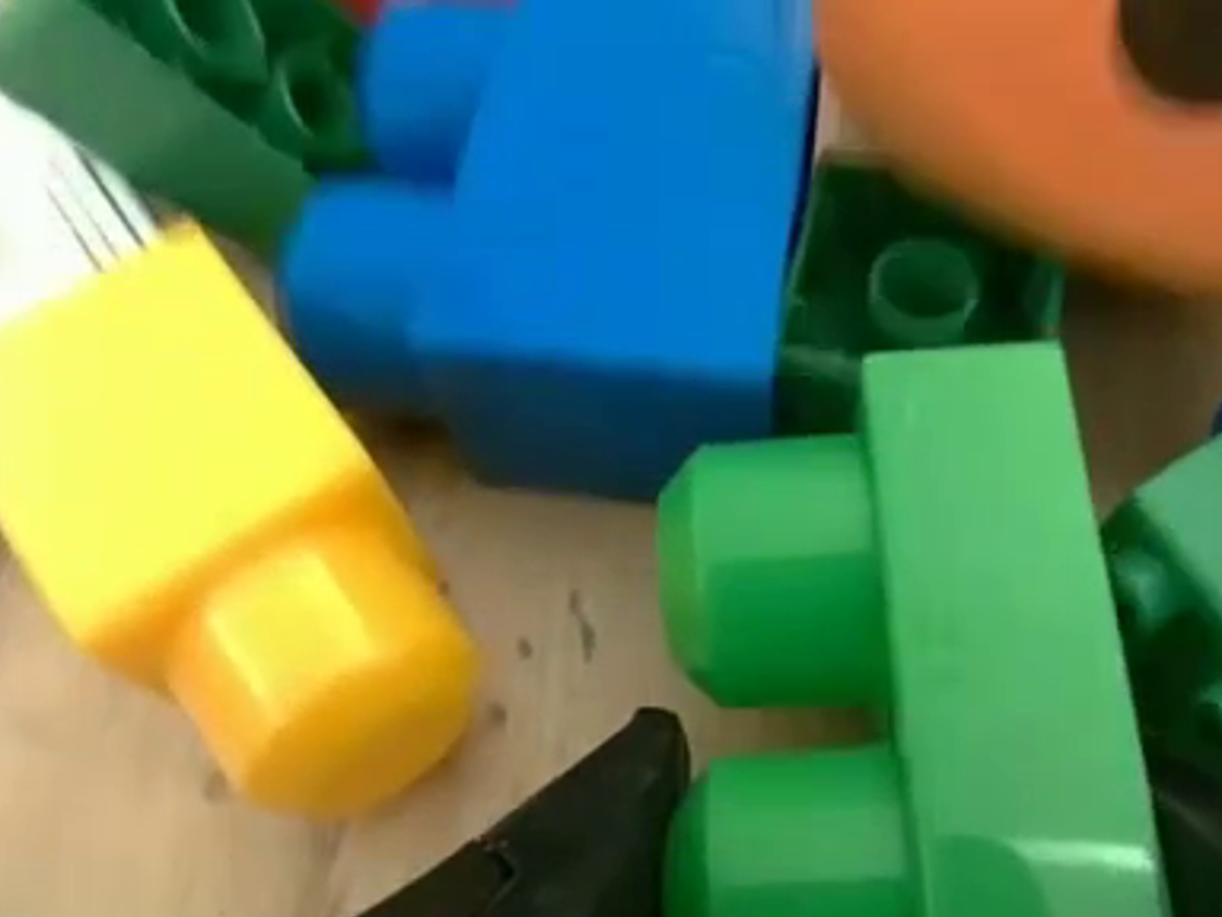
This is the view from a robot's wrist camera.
Edge to edge, how wide is the yellow block near (198, 514)?
30 millimeters.
how long is the yellow block near (198, 514) actually, not in the image
60 millimeters.
